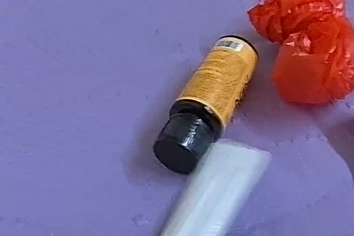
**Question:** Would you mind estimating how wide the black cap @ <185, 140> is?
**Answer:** The estimated width of the black cap @ <185, 140> is 1.8cm.

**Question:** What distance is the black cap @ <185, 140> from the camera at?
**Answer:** Measured from the camera, the black cap @ <185, 140> is 13.8cm away.

